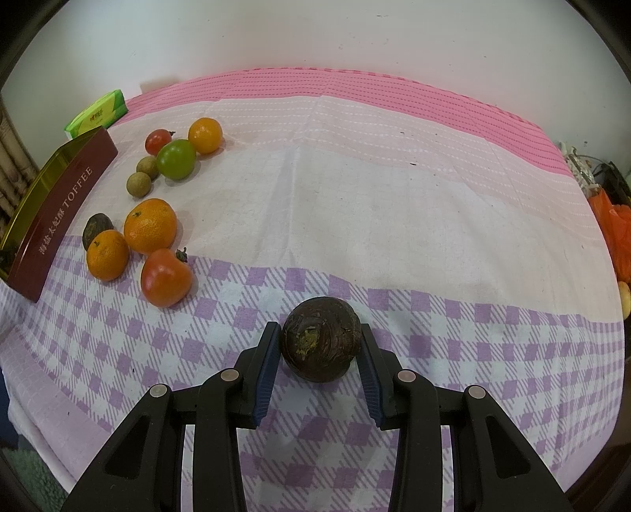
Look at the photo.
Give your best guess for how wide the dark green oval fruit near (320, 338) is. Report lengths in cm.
3.6 centimetres
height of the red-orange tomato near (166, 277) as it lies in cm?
2.7 centimetres
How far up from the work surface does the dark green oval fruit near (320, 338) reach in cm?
2.6 centimetres
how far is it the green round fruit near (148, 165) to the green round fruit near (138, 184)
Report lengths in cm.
2.5 centimetres
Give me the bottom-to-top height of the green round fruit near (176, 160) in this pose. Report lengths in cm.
3.1 centimetres
